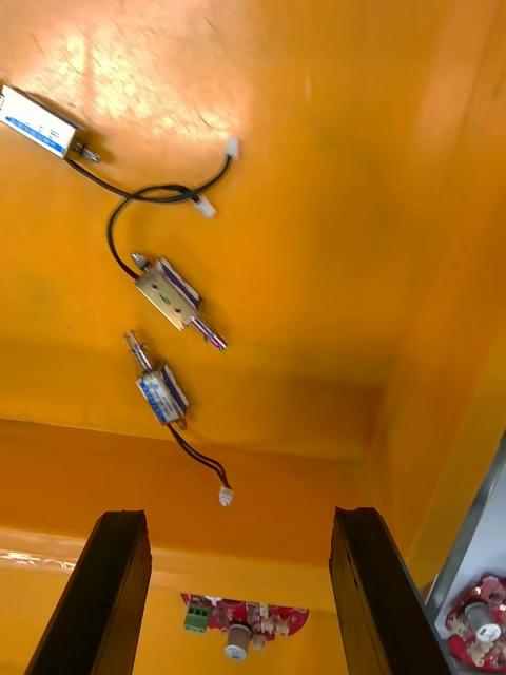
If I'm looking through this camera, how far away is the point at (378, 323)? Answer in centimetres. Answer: 20.2
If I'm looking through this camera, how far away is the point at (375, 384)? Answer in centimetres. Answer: 21.6
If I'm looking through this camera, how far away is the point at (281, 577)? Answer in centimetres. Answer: 18.6
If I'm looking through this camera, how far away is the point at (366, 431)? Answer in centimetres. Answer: 22.9
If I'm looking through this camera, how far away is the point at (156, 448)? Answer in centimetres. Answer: 23.6
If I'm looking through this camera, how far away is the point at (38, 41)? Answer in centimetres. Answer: 16.1
